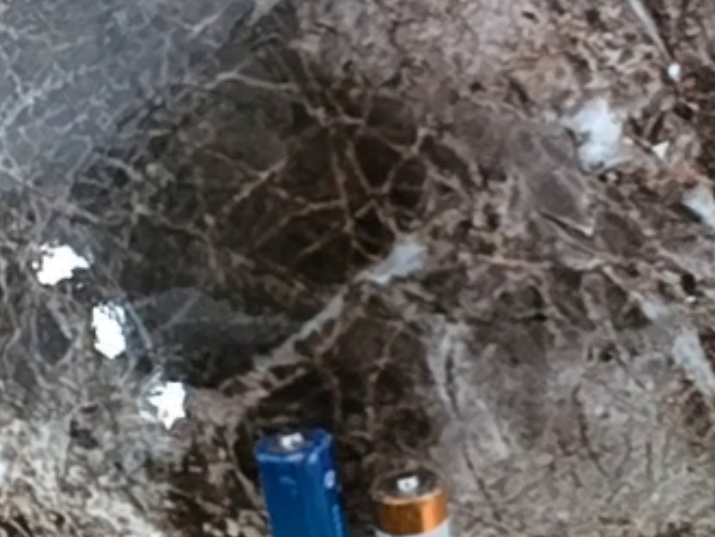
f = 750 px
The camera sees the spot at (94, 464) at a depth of 4.1 inches.
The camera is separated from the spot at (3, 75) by 3.7 inches.
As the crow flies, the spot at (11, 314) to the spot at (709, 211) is 4.0 inches.
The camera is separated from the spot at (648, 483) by 4.1 inches.
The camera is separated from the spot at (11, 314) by 4.0 inches.
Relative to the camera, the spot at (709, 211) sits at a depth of 3.9 inches.
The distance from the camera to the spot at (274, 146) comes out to 3.8 inches.
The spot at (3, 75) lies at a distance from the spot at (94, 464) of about 2.3 inches.
